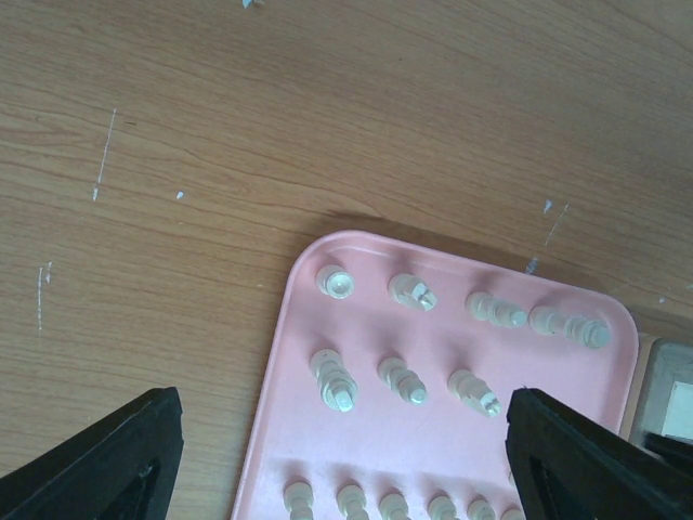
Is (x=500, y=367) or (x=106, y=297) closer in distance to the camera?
(x=106, y=297)

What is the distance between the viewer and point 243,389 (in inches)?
8.97

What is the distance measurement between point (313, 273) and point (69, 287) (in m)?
0.122

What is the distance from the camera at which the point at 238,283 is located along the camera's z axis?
22.5cm

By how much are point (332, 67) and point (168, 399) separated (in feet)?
0.642

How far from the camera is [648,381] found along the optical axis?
25.0cm

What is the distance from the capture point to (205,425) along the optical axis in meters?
0.225

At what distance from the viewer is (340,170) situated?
0.232 metres

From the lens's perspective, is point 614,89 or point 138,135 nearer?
point 138,135

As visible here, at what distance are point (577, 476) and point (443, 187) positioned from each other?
0.636 ft

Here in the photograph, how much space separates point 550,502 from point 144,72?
0.777 feet

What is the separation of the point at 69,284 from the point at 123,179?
5.9 centimetres

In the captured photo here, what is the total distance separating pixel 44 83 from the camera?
20.2 cm

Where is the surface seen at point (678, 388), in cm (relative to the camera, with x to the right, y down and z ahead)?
(20.4, 7.6, 25.4)

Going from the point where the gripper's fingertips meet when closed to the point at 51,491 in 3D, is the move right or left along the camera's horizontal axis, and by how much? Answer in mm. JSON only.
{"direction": "left", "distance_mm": 39}

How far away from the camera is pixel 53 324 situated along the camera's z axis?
0.208 metres

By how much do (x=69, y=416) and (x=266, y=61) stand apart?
208 millimetres

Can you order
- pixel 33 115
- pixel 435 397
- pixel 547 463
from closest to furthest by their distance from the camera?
1. pixel 547 463
2. pixel 33 115
3. pixel 435 397

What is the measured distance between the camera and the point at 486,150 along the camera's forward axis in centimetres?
24.8

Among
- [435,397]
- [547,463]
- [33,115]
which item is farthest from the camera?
[435,397]

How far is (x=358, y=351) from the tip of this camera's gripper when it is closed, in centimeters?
14.2

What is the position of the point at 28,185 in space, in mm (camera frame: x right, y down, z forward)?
(-152, -37, 203)

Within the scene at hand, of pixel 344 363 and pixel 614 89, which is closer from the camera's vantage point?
pixel 344 363

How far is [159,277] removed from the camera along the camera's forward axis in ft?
0.711

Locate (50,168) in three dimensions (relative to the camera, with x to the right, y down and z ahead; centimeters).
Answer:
(-14.2, -4.6, 20.4)

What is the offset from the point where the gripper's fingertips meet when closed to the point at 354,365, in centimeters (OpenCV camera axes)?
(0.6, 2.3, 14.1)

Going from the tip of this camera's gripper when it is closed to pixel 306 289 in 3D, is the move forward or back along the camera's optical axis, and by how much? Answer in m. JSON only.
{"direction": "forward", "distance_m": 0.133}
